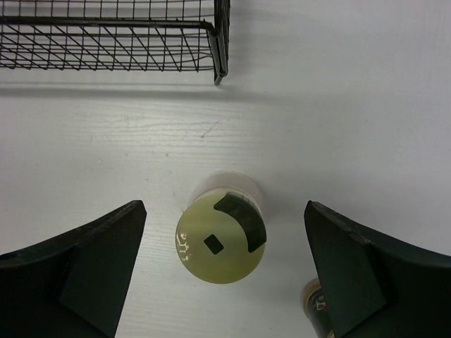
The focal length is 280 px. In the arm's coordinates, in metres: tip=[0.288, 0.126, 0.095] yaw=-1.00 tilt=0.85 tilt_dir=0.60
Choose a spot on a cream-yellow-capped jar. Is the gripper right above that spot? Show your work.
Cream-yellow-capped jar: at (222, 243)
Spot straight below the gripper: (223, 206)
Offset right in the image ≈ 0.000 m
Offset up in the image ≈ -0.017 m
Image right, in the arm's axes = (cos(yaw), sin(yaw)) = (cos(-1.00), sin(-1.00)) = (0.540, -0.841)
Image up, in the arm's axes = (-sin(yaw), cos(yaw)) = (0.841, 0.540)
Move = offset right × image right + offset up × image up = 0.000 × (0.540, -0.841) + (-0.017) × (0.841, 0.540) = (-0.014, -0.009) m
Goal = tip + move = (0.288, 0.126) + (-0.014, -0.009) = (0.274, 0.117) m
Length of the move = √((-0.014)² + (-0.009)²) = 0.017 m
Lined up (within 0.02 m)? 0.017 < 0.02, so yes
